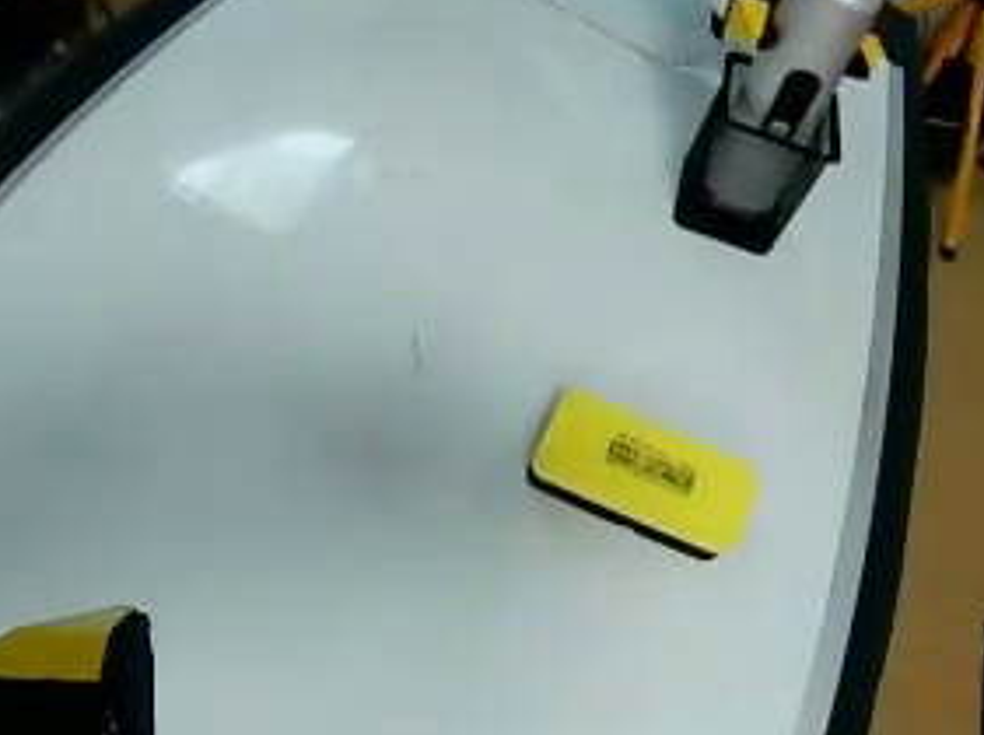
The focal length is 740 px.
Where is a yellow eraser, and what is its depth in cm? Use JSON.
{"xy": [625, 467], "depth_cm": 35.2}
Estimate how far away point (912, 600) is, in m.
1.20
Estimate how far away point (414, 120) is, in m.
0.49
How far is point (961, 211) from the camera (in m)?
1.73
